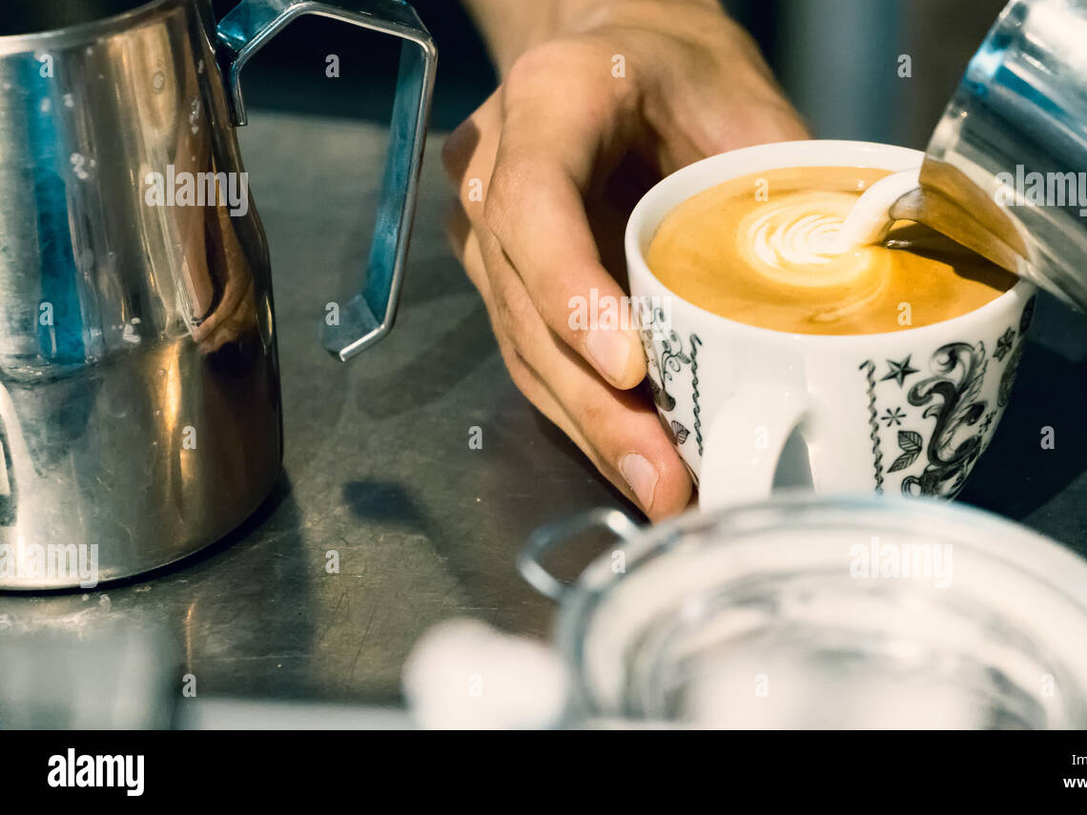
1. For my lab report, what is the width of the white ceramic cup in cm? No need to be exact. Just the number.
9
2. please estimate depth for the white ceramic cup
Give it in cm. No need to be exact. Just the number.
46
